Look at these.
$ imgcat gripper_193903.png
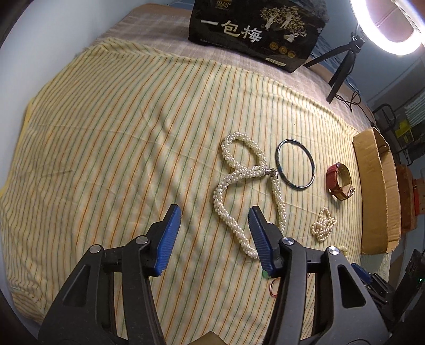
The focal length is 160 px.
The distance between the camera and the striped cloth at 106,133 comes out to 14.5 cm.
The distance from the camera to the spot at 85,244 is 10.8 cm.
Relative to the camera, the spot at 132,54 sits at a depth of 18.7 cm.
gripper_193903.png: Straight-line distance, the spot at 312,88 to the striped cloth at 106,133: 39.5 cm.
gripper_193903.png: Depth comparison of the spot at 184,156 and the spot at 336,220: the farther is the spot at 336,220.
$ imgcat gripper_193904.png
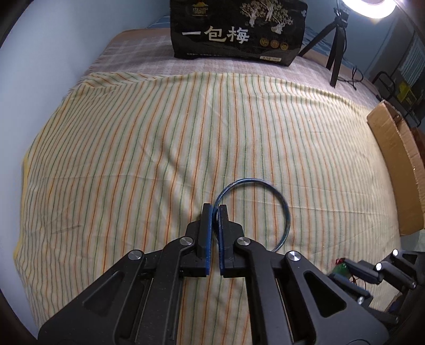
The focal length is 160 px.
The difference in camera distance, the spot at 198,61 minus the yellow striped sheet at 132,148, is 8.4 cm.
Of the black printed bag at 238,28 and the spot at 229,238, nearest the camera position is the spot at 229,238.
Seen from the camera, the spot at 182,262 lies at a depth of 6.2 cm.
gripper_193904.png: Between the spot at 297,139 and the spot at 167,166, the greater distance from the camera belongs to the spot at 297,139.
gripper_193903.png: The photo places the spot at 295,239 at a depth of 16.4 cm.
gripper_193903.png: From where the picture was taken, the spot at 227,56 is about 24.1 cm away.
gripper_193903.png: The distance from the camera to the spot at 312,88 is 28.9 cm.
